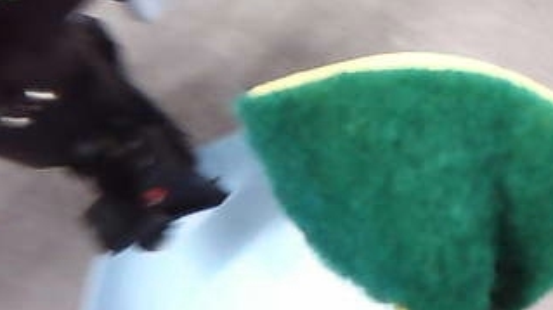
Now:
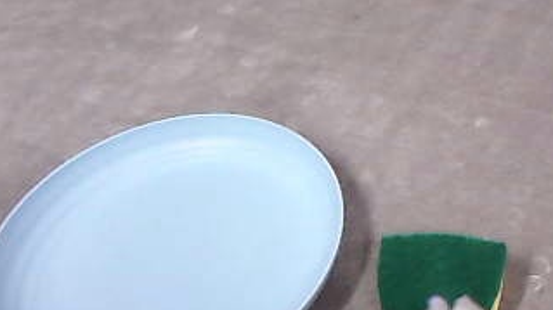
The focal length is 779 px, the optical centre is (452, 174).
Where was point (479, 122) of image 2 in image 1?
out of view
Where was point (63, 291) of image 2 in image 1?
[178, 309]
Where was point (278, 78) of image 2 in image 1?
hidden
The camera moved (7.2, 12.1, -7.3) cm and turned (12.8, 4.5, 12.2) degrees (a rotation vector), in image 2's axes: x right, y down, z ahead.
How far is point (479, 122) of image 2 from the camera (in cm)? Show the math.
Same point in image 1: out of view, so can't triangulate
Estimated depth ≈ 51.1 cm
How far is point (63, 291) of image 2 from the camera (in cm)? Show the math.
Same point in image 1: (178, 309)
Lens distortion: small
Without the rotation = (178, 309) rotated by (-12.8, -4.5, -12.2) degrees = (142, 575)
Parallax in y = 575 - 291 = 284 px
Pixels from centre = 575 - 174 = 401 px
Depth = (focal length · move down - pixels from centre · move ahead) / parallax = (779 · 12.1 - 401 · (-7.3)) / 284 = (9425.9 - (-2927.3)) / 284 = 12353.2 / 284 = 43.5 cm
